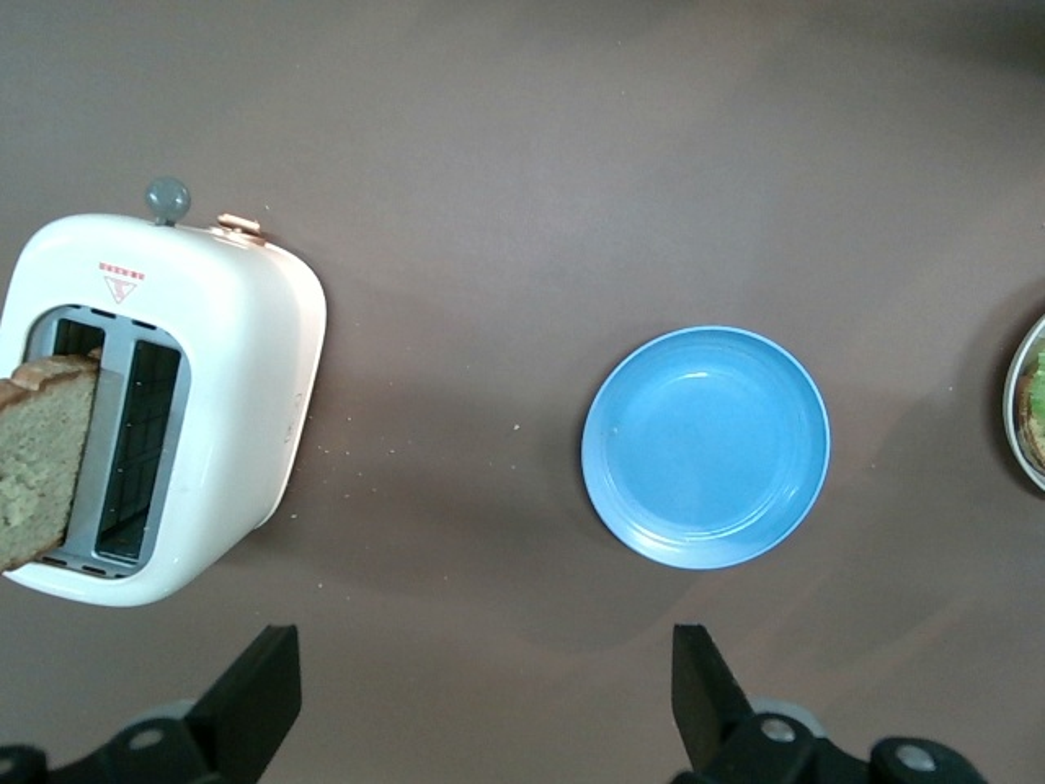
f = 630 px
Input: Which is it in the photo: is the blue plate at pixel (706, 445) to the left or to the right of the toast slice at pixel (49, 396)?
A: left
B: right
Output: B
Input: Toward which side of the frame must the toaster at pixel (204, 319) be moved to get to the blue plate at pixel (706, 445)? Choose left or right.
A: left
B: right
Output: B
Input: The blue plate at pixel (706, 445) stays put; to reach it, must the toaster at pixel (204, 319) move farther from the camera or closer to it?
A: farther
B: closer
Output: A
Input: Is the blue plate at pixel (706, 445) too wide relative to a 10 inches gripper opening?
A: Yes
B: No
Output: B
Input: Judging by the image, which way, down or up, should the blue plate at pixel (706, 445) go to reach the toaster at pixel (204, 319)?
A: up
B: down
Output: A
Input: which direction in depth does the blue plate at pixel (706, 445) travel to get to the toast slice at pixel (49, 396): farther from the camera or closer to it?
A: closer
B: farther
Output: A
